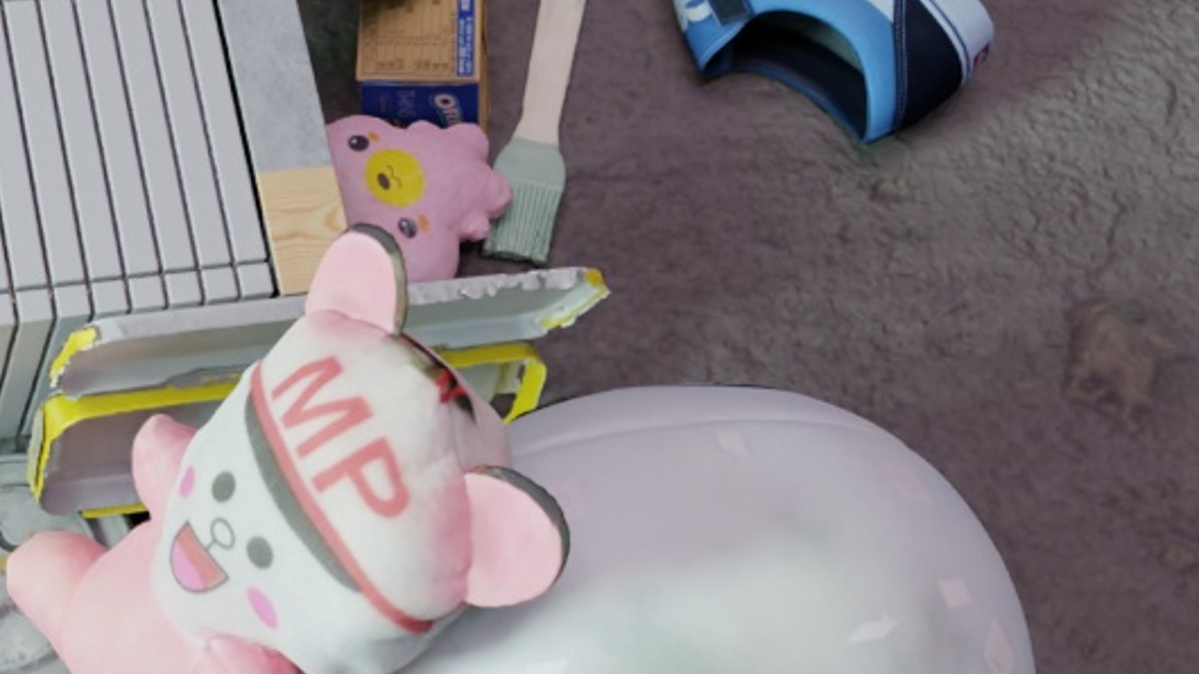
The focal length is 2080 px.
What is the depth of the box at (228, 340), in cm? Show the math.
Edge pixels: (48, 377), (607, 296)
True size: about 21.2 cm
Apparent size = sqrt((607 - 48)^2 + (377 - 296)^2) = 565 px
Depth = focal length * true size / apparent size = 2080 * 21.2 / 565 = 78.0 cm
